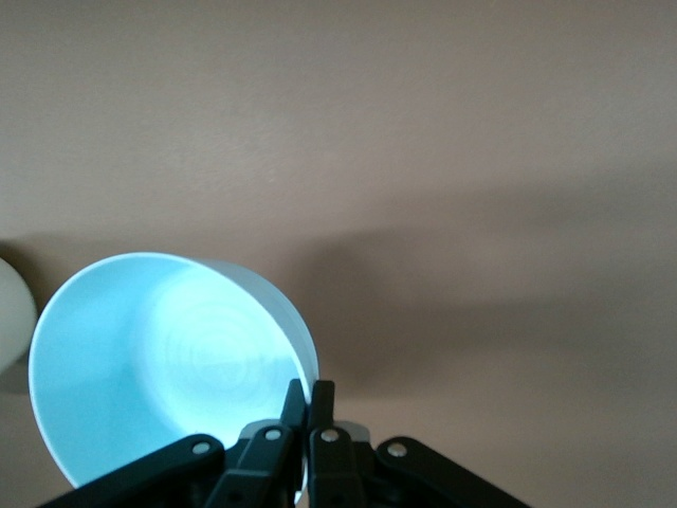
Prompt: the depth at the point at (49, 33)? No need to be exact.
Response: 27 cm

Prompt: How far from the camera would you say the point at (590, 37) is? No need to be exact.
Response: 23 cm

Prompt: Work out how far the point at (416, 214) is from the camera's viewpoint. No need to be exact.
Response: 26 cm

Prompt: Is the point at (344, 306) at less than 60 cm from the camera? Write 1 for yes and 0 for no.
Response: 1

